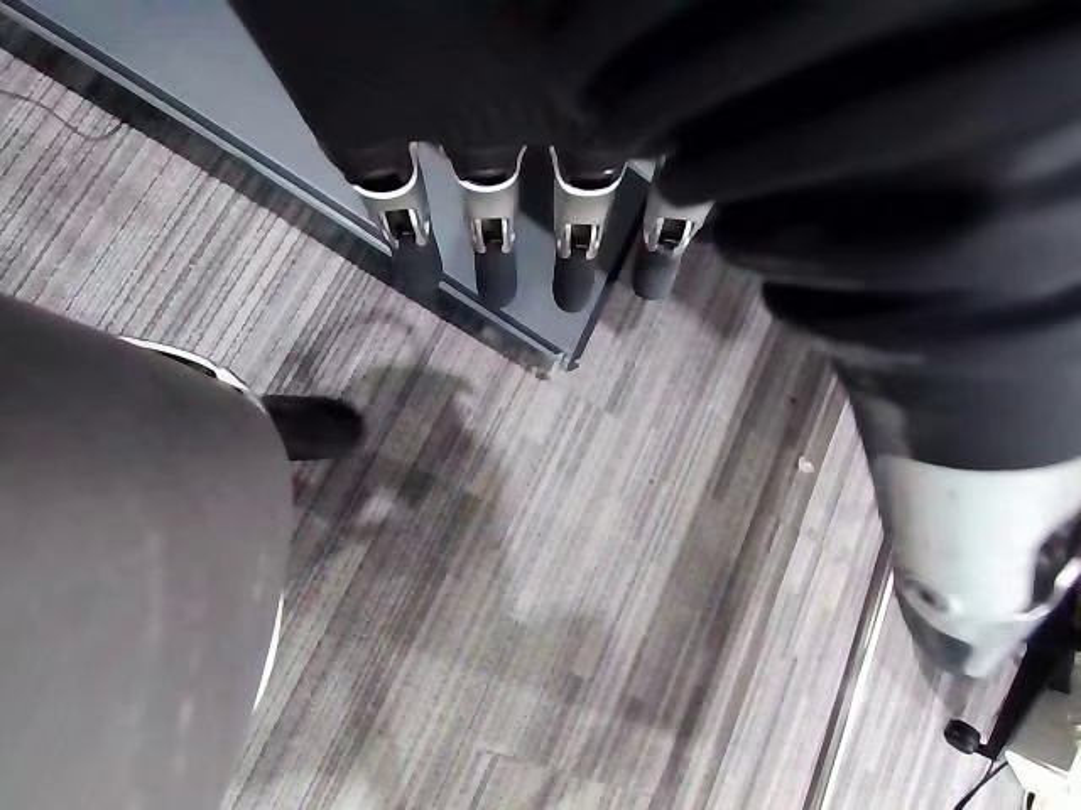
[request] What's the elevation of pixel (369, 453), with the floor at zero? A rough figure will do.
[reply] approx. 0 centimetres
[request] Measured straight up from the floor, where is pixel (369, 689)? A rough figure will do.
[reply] approx. 0 centimetres
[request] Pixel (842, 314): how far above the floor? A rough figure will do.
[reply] approx. 57 centimetres
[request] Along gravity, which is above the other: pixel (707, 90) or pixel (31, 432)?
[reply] pixel (707, 90)
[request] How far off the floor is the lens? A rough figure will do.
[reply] approx. 62 centimetres
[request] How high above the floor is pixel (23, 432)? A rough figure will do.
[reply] approx. 45 centimetres
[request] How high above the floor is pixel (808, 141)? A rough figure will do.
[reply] approx. 58 centimetres
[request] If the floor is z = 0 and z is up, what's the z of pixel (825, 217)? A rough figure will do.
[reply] approx. 57 centimetres
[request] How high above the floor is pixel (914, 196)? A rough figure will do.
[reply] approx. 58 centimetres
